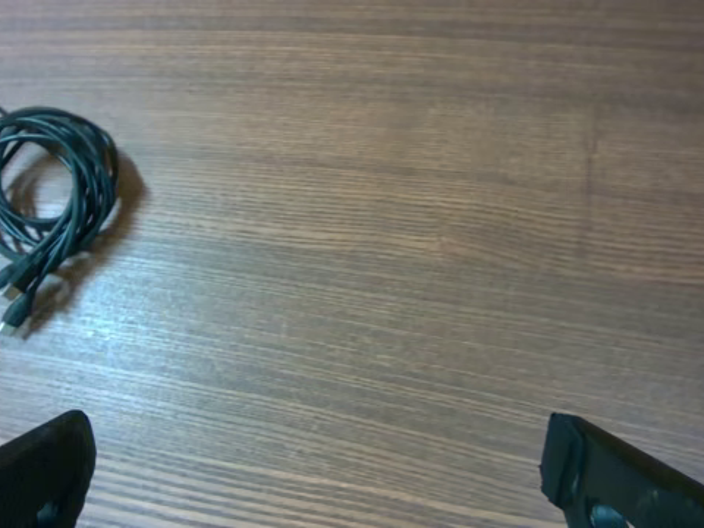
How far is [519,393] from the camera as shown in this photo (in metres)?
0.236

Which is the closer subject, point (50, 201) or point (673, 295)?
point (673, 295)

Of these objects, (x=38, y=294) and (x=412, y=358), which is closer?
(x=412, y=358)

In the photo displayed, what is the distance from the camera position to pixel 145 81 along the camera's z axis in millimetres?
315

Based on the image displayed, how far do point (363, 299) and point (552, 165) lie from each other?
13.0 centimetres

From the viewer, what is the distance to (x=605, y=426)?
0.229 metres

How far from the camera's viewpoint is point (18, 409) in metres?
0.253

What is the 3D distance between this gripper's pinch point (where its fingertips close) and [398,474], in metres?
0.153

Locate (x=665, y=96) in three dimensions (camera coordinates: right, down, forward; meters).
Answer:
(0.178, -0.096, 0.279)

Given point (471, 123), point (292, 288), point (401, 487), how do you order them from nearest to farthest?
point (401, 487), point (292, 288), point (471, 123)

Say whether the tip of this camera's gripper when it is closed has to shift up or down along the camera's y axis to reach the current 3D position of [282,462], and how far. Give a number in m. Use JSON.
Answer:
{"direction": "down", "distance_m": 0.064}

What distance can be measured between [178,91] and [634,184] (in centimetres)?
28.1

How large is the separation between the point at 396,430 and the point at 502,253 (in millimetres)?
108

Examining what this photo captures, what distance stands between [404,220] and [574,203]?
0.301ft

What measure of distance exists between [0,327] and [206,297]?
4.76 inches

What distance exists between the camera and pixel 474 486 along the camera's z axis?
225 mm

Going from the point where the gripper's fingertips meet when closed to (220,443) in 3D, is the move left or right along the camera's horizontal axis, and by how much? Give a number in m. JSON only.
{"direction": "left", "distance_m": 0.062}

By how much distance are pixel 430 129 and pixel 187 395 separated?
0.204 metres

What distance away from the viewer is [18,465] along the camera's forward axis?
0.226 feet

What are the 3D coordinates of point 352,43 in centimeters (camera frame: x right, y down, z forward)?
(0.0, -14.4, 31.0)

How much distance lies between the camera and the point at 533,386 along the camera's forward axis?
0.236m

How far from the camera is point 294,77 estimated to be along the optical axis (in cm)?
30.5

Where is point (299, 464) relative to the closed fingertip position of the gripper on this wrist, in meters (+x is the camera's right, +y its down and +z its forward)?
(-0.020, 0.064, 0.139)

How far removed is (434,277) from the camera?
257 millimetres

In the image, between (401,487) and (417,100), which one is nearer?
(401,487)

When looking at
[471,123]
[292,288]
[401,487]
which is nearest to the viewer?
[401,487]

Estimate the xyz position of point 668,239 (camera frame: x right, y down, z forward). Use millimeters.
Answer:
(163, -13, 253)
